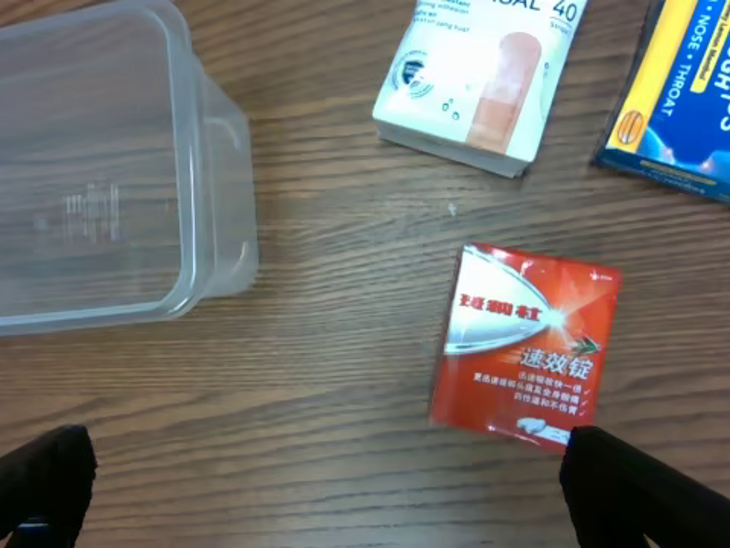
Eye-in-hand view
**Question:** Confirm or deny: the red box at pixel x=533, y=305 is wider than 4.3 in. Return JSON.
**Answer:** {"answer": false}

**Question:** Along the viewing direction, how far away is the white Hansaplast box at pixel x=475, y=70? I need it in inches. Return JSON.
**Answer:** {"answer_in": 8.9}

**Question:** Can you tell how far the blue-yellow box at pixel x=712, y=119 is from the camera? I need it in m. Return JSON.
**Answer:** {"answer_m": 0.208}

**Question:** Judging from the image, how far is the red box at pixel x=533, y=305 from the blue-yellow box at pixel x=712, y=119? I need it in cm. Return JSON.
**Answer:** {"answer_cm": 10.8}

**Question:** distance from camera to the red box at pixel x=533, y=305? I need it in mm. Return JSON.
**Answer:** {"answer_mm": 226}

